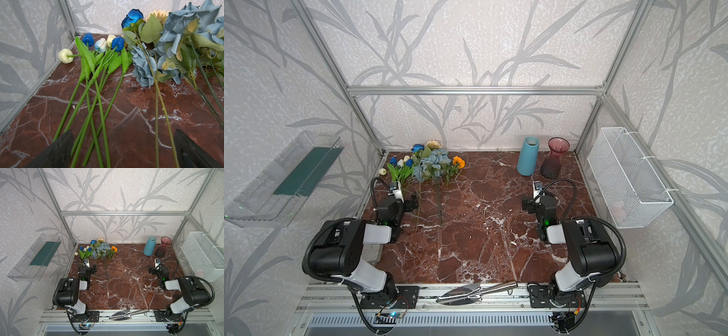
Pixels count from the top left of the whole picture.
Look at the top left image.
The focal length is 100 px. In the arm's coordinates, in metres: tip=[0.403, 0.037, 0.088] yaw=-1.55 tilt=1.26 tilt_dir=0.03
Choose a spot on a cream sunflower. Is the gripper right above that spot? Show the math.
Cream sunflower: pixel (157, 15)
Where the gripper would land: (123, 155)
Offset right in the picture: about 0.114 m
Offset up in the picture: about 0.330 m
Picture right, in the arm's axes = (cos(yaw), sin(yaw)) = (cos(-1.55), sin(-1.55)) = (0.021, -1.000)
Picture up, in the arm's axes = (-sin(yaw), cos(yaw)) = (1.000, 0.021)
Move = offset right * picture right + offset up * picture up = 0.114 * (0.021, -1.000) + 0.330 * (1.000, 0.021) = (0.332, -0.107) m
Target = tip + move = (0.403, 0.037) + (0.332, -0.107) = (0.735, -0.070) m
Distance to move = sqrt(0.332^2 + (-0.107)^2) = 0.349 m
Lined up (within 0.02 m)? 0.349 >= 0.02, so no
